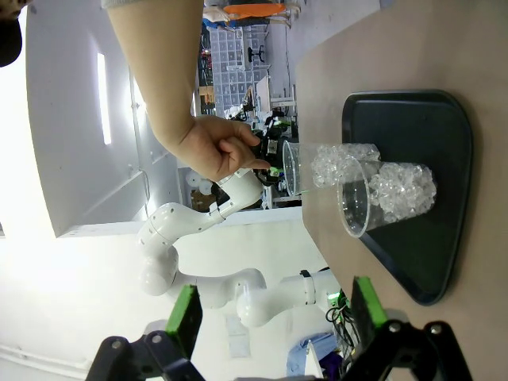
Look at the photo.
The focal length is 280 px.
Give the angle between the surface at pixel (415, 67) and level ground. around 0°
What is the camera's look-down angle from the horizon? around 4°
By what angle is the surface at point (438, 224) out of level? around 0°
